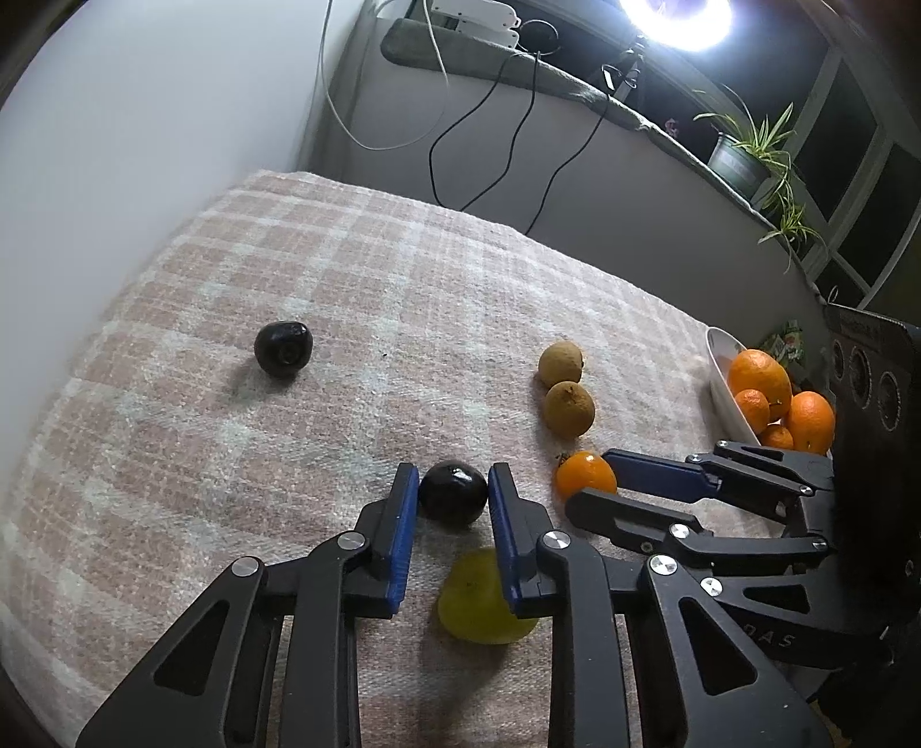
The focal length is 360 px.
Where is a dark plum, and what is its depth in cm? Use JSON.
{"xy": [452, 499], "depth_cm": 11.6}
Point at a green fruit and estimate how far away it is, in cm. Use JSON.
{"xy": [478, 598], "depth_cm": 8.8}
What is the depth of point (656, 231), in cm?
55.4
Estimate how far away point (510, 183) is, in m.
0.500
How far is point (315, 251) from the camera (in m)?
0.194
